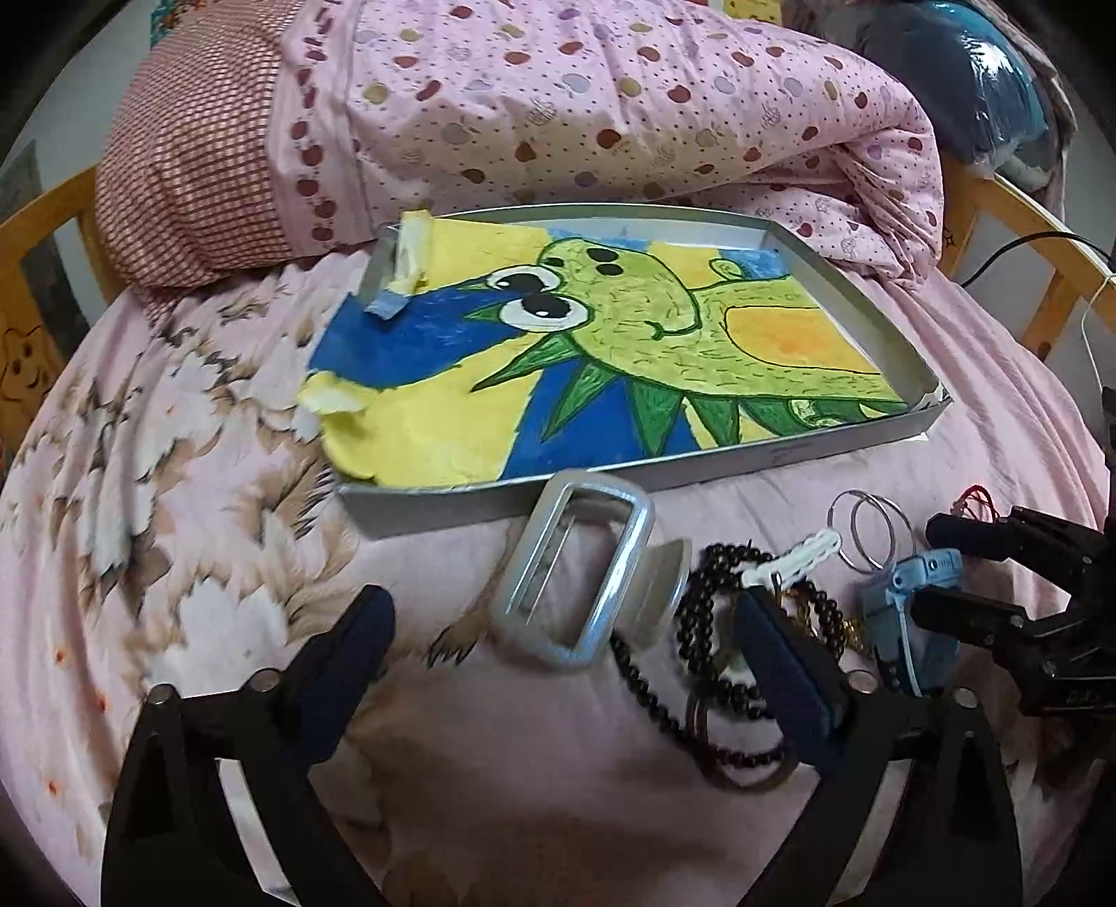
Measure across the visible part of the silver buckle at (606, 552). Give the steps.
Real size ≈ 6.2 cm
Endpoints: (552, 665), (638, 487)
Apparent size = √((638 − 552)² + (665 − 487)²) = 198 px
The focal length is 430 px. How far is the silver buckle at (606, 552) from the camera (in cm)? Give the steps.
Distance = focal length × real size / apparent size = 430 × 6.2 / 198 = 13.5 cm
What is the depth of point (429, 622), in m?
0.140
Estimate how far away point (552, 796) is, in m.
0.104
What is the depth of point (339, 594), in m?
0.144
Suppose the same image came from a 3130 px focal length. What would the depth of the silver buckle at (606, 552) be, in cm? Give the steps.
Distance = focal length × real size / apparent size = 3130 × 6.2 / 198 = 98.0 cm
